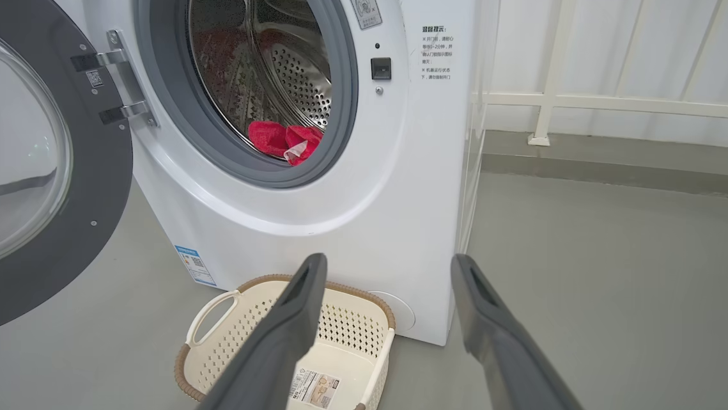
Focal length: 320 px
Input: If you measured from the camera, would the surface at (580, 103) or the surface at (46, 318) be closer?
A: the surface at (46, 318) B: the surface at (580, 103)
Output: A
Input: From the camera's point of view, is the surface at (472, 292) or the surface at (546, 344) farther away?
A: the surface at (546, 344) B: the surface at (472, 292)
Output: A
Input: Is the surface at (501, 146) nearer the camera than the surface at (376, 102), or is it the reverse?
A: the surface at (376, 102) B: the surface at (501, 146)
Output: A
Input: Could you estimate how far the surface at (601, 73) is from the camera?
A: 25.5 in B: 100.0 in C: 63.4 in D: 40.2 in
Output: D
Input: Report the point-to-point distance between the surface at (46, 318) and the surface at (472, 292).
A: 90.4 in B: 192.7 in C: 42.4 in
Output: C
